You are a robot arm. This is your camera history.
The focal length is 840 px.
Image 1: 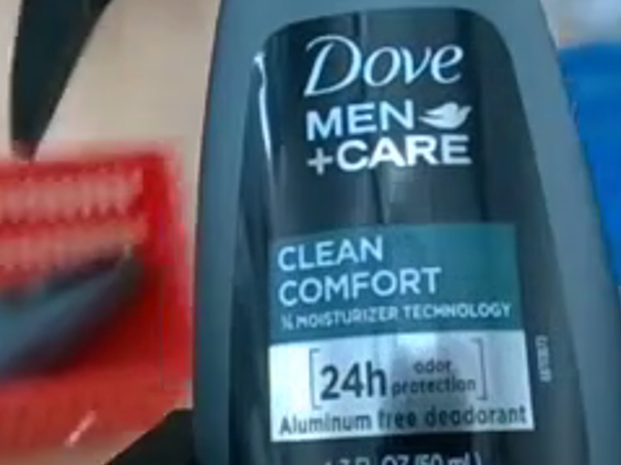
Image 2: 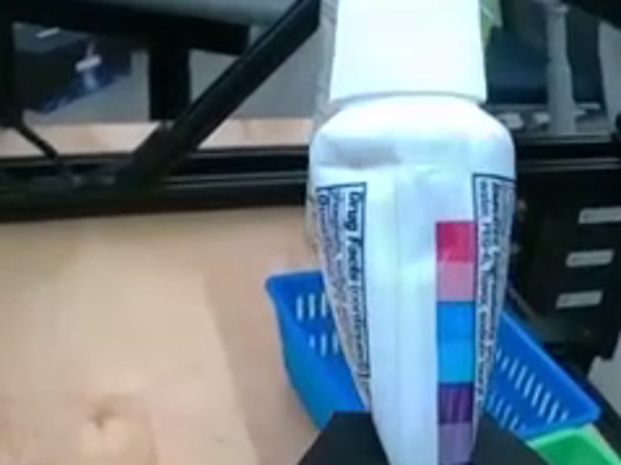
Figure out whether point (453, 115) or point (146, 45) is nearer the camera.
Point (453, 115), I think.

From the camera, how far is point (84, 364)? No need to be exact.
Point (84, 364) sits about 474 mm away.

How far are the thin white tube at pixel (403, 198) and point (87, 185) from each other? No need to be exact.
roughly 569 mm

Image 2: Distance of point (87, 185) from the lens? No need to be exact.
628 mm, roughly.

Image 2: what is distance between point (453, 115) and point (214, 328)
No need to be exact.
It comes to 437 mm.

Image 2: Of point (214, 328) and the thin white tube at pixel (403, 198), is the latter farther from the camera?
Nope.

